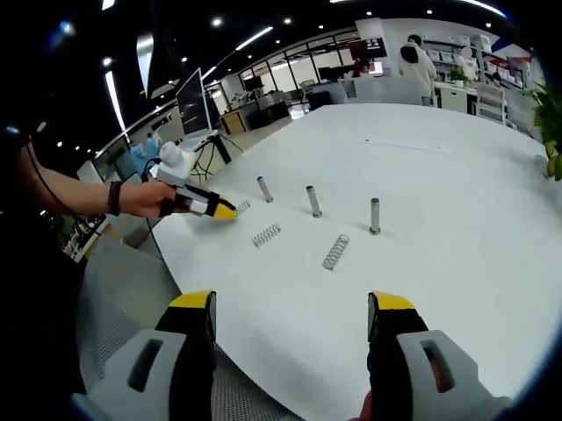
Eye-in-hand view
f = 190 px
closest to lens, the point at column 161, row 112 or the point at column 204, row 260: The point at column 204, row 260.
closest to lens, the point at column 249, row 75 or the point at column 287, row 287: The point at column 287, row 287.
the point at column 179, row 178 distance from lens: 29.2 centimetres.
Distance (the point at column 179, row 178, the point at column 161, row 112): 627.6 centimetres.
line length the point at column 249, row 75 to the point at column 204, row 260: 637.5 centimetres.
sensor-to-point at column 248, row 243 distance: 32.0 centimetres.
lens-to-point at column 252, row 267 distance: 27.8 centimetres.
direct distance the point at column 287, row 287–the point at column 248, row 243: 11.9 centimetres.
